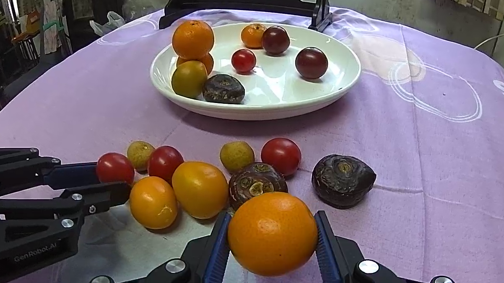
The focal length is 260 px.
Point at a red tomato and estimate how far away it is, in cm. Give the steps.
Pixel: (282, 153)
Opposite edges: (265, 143), (298, 165)
Size in pixels = √((298 - 265)² + (165 - 143)²) = 40 px
Real size ≈ 3.0 cm
Distance from the camera = focal length · real size / size in pixels = 260 · 3.0 / 40 = 19.5 cm
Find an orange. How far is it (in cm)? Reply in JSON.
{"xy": [272, 231], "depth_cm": 9.5}
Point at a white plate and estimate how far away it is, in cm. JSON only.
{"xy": [277, 93], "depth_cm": 27.9}
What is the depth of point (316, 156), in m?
0.221
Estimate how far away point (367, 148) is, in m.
0.229
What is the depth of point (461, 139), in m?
0.232
